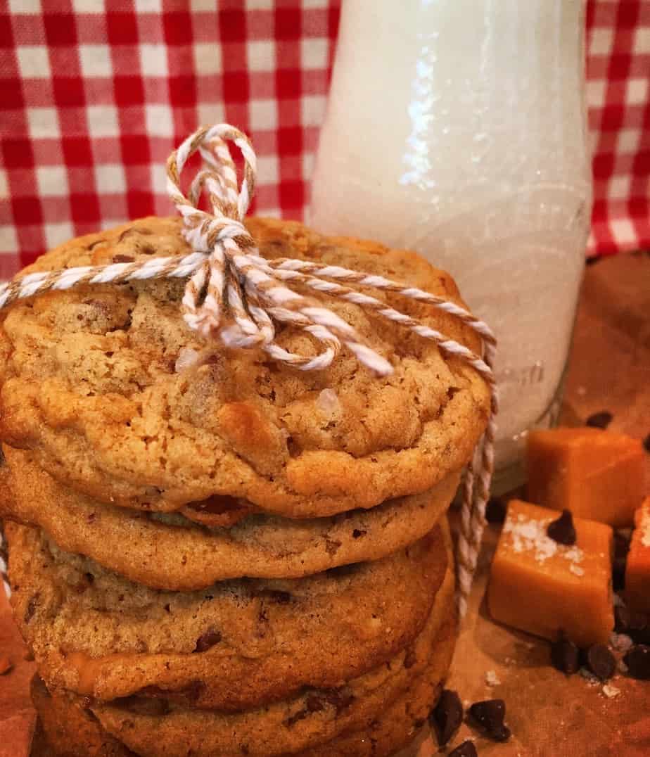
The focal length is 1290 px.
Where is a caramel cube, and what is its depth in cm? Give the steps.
Location: (552, 577)
Edge pixels: (506, 519), (607, 640)
Span in pixels = √((607 − 506)² + (640 − 519)²) = 158 px
True span ≈ 3.3 cm
Depth = focal length × true span ÷ span in pixels = 1290 × 3.3 ÷ 158 = 26.9 cm
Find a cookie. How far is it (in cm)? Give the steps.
Location: (218, 625)
Edge pixels: (21, 630), (427, 615)
Span in pixels = √((427 − 21)² + (630 − 615)²) = 406 px
True span ≈ 7.1 cm
Depth = focal length × true span ÷ span in pixels = 1290 × 7.1 ÷ 406 = 22.6 cm
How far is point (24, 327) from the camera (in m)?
0.23
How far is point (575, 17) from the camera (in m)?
0.27
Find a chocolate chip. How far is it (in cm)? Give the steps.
Location: (447, 716)
Edge pixels: (441, 746), (451, 689)
Span in pixels = √((451 − 441)² + (746 − 689)²) = 58 px
True span ≈ 1.1 cm
Depth = focal length × true span ÷ span in pixels = 1290 × 1.1 ÷ 58 = 24.5 cm
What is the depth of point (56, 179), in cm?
36.1
